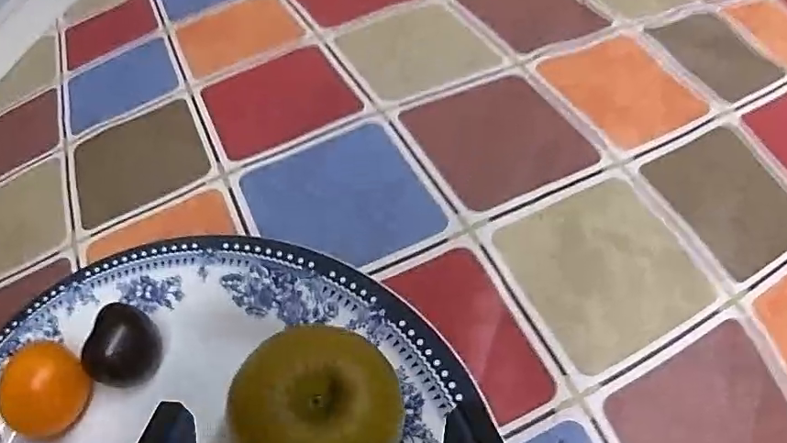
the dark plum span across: 1.1 in
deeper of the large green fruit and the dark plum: The dark plum
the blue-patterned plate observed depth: 8.2 in
